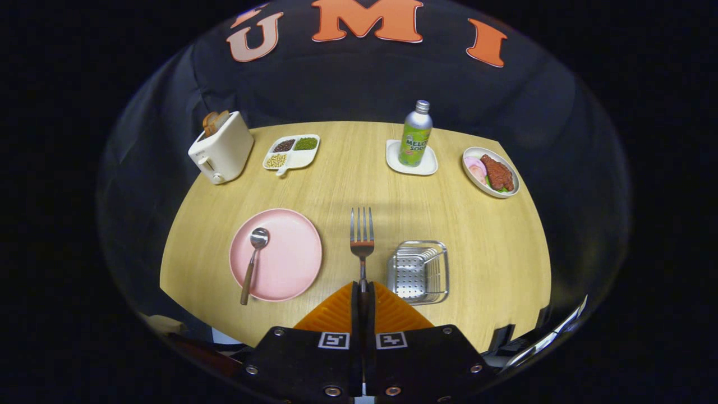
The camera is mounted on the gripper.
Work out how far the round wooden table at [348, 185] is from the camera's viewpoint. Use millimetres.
I'd estimate 430 millimetres.
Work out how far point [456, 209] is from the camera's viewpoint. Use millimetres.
I'd estimate 387 millimetres.
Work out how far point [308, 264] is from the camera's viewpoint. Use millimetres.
I'd estimate 317 millimetres.
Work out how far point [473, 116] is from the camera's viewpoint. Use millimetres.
I'd estimate 552 millimetres.
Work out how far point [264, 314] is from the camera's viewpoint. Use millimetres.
I'd estimate 260 millimetres.
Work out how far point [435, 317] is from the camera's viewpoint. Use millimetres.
I'd estimate 258 millimetres.
